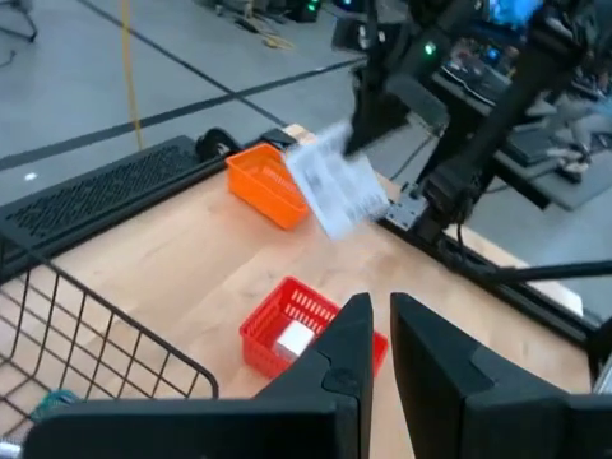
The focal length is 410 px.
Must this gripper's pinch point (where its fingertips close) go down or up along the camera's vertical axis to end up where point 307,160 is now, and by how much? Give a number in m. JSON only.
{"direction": "up", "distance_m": 0.096}

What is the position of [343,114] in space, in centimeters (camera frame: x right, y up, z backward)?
(30.9, 93.0, -332.5)

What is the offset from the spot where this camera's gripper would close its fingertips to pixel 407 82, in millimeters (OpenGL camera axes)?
(72, 152, -256)

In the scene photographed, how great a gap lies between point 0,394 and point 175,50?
319.3cm

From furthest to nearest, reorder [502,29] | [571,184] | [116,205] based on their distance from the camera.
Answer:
[502,29], [571,184], [116,205]

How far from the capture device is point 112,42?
2.892 meters

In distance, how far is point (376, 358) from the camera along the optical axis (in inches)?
18.86

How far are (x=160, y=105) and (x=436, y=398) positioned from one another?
8.920ft

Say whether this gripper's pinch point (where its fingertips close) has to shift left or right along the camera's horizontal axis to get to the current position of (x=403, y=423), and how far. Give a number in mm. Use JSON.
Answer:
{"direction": "right", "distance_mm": 98}

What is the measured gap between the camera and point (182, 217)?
624mm

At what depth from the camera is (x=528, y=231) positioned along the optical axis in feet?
8.766

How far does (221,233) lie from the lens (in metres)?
0.623

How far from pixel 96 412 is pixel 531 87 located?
0.691 m

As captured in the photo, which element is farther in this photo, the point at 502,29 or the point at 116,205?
the point at 502,29

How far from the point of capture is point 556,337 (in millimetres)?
705

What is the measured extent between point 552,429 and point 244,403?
0.093ft

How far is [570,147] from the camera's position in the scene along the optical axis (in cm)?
125.5

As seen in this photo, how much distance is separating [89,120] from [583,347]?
2.304 metres

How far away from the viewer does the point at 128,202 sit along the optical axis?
587 millimetres

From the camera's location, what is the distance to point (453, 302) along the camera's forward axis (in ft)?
2.239

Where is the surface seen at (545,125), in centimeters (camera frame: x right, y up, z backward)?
(84.0, 36.6, -138.2)

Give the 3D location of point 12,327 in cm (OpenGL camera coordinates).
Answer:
(-28.8, -9.6, -42.7)

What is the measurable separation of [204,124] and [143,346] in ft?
7.386

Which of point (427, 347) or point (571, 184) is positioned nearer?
point (427, 347)

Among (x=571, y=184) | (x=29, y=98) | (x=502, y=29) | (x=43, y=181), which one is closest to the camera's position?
(x=571, y=184)

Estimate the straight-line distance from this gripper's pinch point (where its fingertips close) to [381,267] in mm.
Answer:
594

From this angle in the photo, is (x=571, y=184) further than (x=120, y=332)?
Yes
